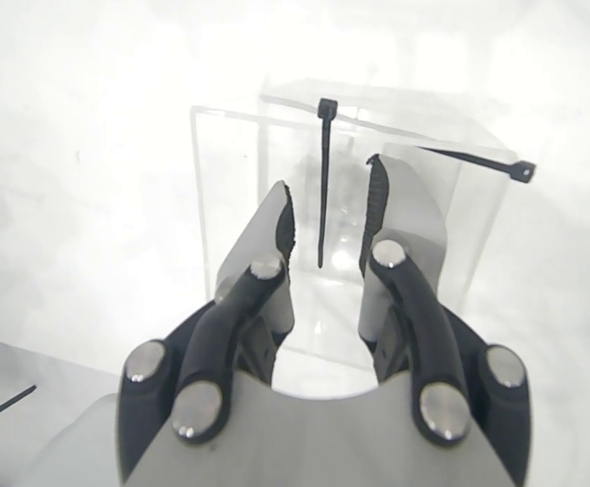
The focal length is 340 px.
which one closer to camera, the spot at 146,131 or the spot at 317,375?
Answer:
In the depth comparison of the spot at 146,131 and the spot at 317,375, the closer one is the spot at 146,131.
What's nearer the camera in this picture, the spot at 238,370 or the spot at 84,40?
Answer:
From the camera's viewpoint, the closer of the spot at 238,370 and the spot at 84,40 is the spot at 238,370.
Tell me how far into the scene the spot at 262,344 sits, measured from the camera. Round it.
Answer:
The spot at 262,344 has a depth from the camera of 9 cm.
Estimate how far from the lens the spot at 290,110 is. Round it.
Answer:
From where the picture was taken, the spot at 290,110 is about 13 cm away.
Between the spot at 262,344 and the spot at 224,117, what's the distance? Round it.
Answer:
Measured in 3D, the distance from the spot at 262,344 to the spot at 224,117 is 10 cm.
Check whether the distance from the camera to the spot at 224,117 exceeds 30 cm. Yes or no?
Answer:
no
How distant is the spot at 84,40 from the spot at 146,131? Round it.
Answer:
The Euclidean distance from the spot at 146,131 to the spot at 84,40 measures 4 cm.
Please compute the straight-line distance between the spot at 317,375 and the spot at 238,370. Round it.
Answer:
The spot at 238,370 lies at a distance from the spot at 317,375 of about 15 cm.
